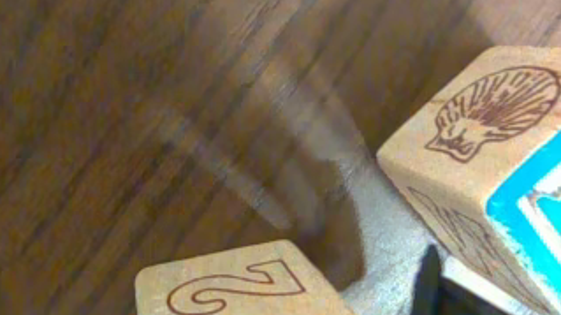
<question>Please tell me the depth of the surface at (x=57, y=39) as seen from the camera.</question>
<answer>9.0 centimeters</answer>
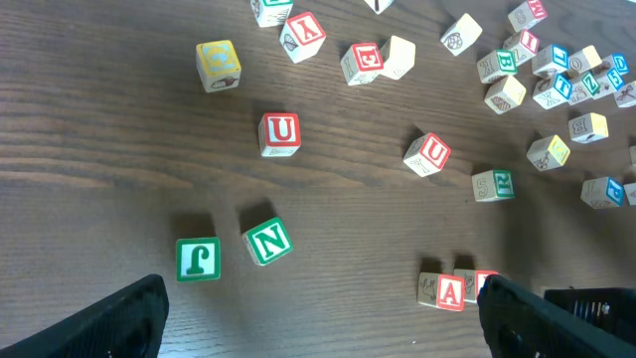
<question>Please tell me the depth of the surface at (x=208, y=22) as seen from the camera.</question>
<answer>30.7 centimeters</answer>
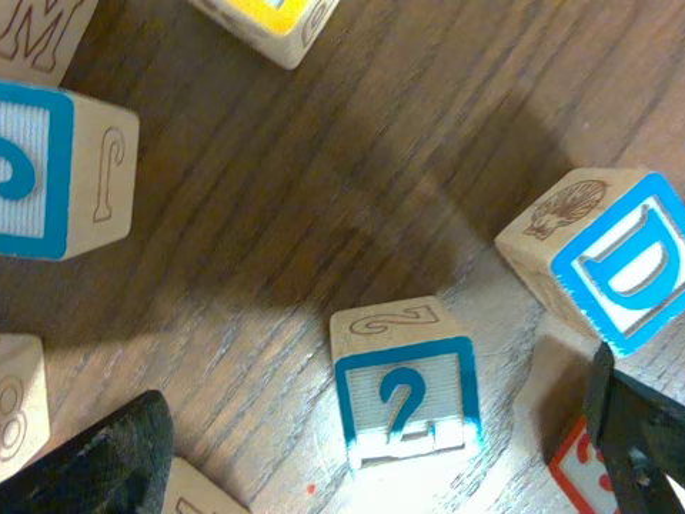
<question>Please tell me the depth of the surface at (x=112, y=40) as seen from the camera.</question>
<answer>11.2 centimeters</answer>
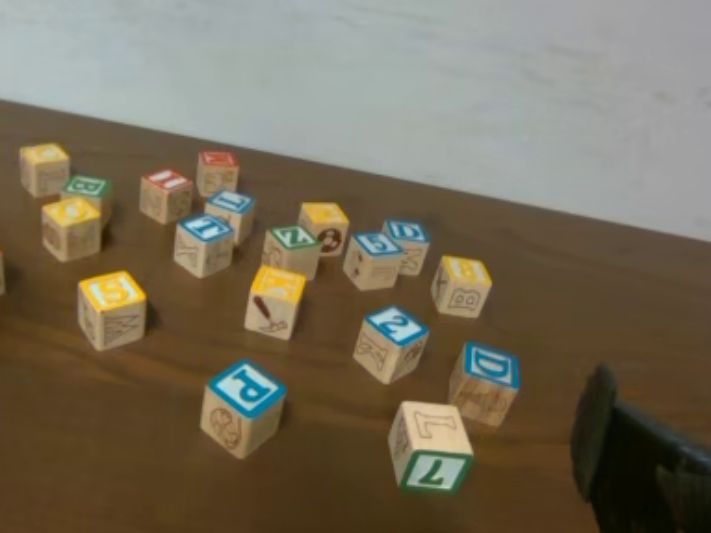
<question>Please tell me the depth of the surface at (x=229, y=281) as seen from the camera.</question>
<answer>41.7 centimeters</answer>
